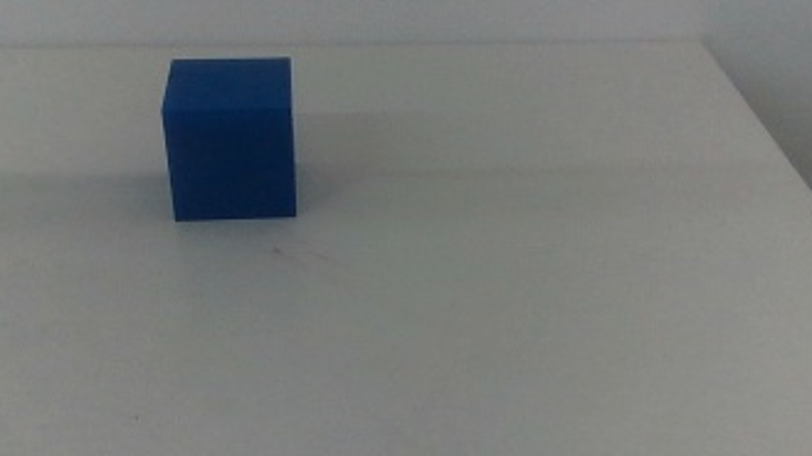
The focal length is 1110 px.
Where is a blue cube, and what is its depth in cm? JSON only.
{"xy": [225, 99], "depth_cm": 44.8}
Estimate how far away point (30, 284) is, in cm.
43.1
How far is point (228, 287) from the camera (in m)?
0.430
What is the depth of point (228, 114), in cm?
44.3
